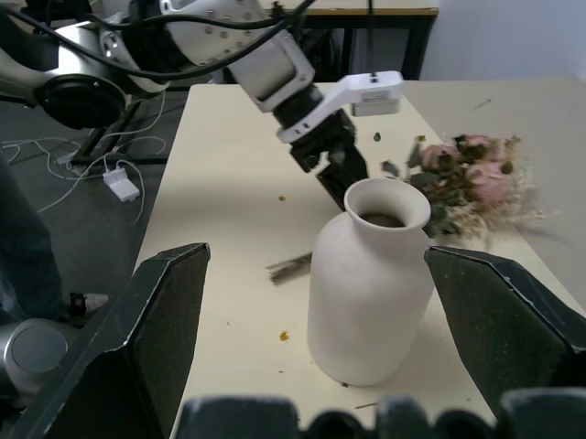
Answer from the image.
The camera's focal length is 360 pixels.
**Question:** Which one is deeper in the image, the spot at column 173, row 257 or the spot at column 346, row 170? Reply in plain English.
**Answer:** Probably the spot at column 346, row 170.

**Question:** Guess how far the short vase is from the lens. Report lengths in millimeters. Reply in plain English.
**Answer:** The short vase sits about 201 mm away.

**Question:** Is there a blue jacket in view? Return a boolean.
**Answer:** false

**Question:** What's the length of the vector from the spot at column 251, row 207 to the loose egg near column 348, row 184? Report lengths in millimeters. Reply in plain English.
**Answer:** This photo doesn't show any loose egg.

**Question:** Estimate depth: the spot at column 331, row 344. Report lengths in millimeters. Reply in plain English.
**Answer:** Its depth is about 243 mm.

